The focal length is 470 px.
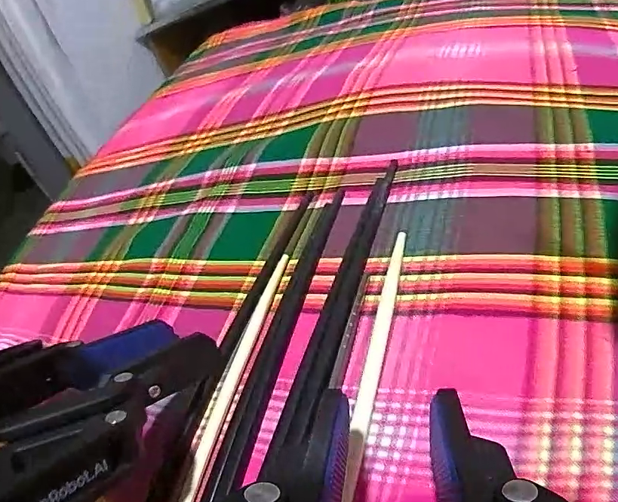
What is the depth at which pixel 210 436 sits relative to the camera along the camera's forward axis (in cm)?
17.2

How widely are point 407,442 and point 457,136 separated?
0.549 feet

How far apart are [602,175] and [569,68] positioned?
0.115 m

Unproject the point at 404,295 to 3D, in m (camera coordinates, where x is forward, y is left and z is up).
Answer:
(0.182, -0.038, -0.017)

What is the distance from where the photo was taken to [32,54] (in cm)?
103.1

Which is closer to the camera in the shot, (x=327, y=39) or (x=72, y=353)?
(x=72, y=353)

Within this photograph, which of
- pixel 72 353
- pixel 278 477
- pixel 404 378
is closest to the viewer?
pixel 278 477

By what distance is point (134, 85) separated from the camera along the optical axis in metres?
1.317

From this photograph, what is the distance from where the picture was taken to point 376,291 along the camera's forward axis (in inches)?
7.44

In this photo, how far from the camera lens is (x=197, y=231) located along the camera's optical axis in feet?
0.900

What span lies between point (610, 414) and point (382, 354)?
84mm

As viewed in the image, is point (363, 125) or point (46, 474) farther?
point (363, 125)

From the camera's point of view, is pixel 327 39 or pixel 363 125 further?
pixel 327 39

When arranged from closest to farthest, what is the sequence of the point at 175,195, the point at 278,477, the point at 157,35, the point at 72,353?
the point at 278,477, the point at 72,353, the point at 175,195, the point at 157,35

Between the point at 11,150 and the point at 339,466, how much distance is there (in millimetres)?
2726

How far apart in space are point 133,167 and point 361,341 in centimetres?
30.2

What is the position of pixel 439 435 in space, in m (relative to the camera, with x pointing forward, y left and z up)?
(0.098, -0.029, -0.042)

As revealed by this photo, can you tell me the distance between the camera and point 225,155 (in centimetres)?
32.7

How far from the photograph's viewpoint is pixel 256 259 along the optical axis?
0.772 ft

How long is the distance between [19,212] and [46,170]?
0.883m

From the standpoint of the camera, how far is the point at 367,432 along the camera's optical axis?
0.148 meters

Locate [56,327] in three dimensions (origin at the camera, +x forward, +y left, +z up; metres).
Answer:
(0.272, 0.169, -0.046)

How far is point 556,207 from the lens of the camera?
0.182 metres
